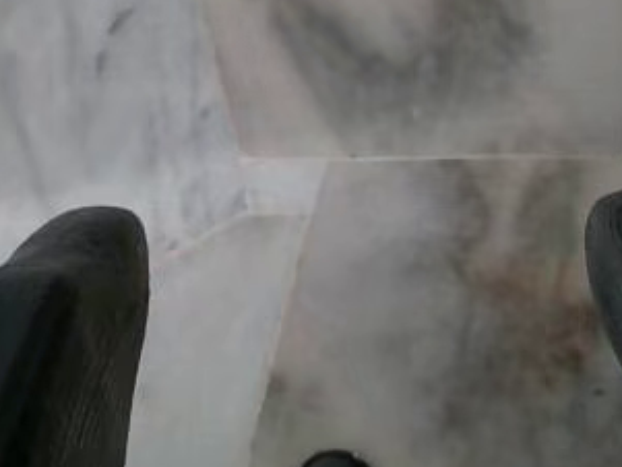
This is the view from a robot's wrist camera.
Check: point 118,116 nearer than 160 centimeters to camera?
Yes
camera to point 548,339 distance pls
68.1 centimeters
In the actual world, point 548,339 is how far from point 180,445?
31.1 centimeters
